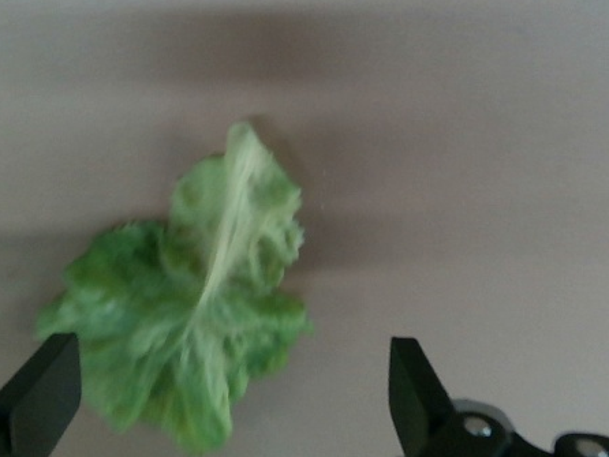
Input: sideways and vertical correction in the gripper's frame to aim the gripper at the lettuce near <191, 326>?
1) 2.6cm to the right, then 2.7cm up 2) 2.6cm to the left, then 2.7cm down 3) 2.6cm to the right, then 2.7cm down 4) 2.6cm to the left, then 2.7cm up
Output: 2
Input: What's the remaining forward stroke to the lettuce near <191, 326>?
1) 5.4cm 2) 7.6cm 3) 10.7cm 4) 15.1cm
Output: 2
